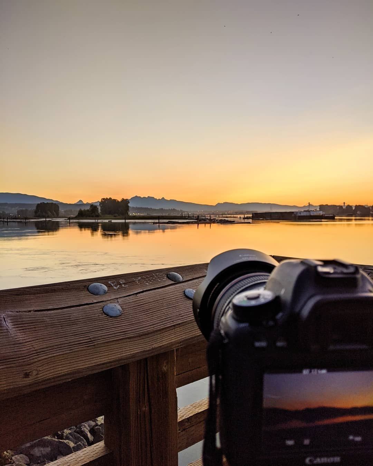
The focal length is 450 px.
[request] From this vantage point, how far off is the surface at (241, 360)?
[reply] It's about 0.260 meters away.
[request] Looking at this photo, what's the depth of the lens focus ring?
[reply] Its depth is about 0.322 meters.
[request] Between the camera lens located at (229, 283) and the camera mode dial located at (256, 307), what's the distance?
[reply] About 0.072 meters.
